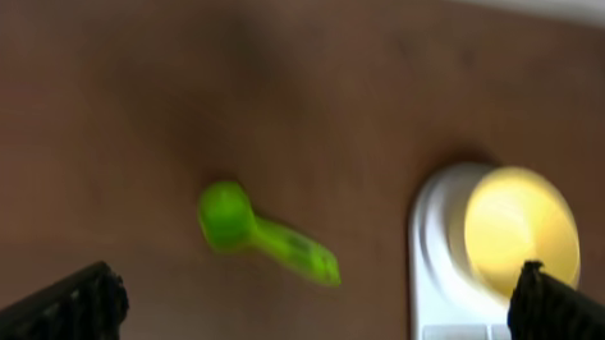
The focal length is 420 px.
- Does pixel (331, 258) lie farther from the camera than pixel (583, 79)? (yes/no)
- no
- dist pixel (502, 224) to pixel (85, 215)? Reply in plain English.
- My estimate is 15.6 inches.
- Is pixel (590, 178) less than 30 inches from the camera? (yes/no)
- yes
- How far from the camera would you say pixel (592, 206) is? Reply in plain English.
- 19.7 inches or so.
- Give me the depth of pixel (449, 18). Reply in plain English.
- 21.3 inches.
- Quick sanity check: pixel (502, 224) more than 30 inches out from the camera? (yes/no)
- no
- depth from camera for pixel (85, 215)
Reply in plain English.
- Roughly 14.9 inches from the viewpoint.
